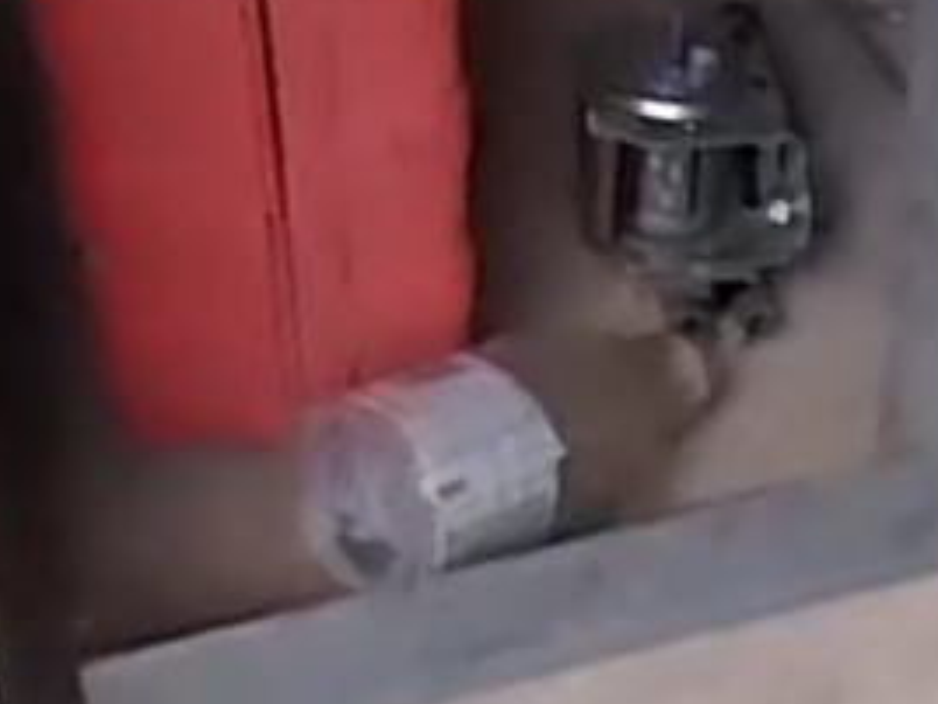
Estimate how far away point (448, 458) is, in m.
0.71
